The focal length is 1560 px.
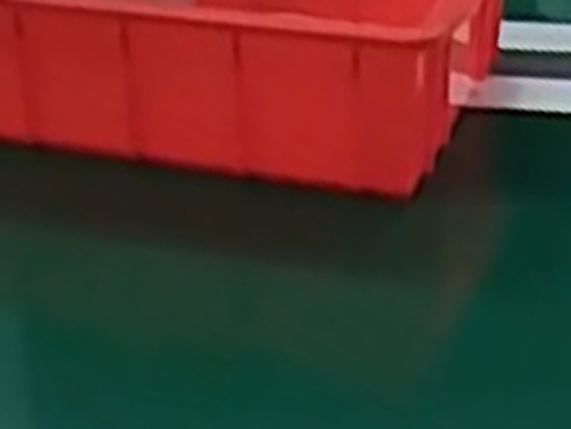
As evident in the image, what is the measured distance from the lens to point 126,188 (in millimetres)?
756

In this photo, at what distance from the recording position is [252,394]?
0.812m

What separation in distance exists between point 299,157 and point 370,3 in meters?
0.174

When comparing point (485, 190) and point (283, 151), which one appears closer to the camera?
point (283, 151)

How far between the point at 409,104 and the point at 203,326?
183mm

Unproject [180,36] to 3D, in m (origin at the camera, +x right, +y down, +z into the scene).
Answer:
(-0.047, -0.079, 0.692)

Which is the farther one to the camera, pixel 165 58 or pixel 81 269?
pixel 81 269

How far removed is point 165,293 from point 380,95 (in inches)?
6.97

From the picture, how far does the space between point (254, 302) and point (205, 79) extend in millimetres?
147

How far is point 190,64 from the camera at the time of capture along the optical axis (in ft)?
2.271

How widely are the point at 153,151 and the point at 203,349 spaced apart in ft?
0.458

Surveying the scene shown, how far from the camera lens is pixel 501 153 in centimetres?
80.1

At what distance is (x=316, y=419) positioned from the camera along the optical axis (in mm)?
818

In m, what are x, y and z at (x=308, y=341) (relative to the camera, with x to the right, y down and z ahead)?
(0.011, 0.065, 0.805)

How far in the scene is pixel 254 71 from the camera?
686 millimetres

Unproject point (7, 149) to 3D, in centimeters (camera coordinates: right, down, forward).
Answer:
(-13.5, -3.2, 74.9)

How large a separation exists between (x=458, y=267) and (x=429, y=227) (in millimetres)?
26

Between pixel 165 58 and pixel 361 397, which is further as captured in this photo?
pixel 361 397

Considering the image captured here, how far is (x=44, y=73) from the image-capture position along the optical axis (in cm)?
70.9

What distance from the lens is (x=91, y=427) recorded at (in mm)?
844

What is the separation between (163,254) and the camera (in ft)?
2.545
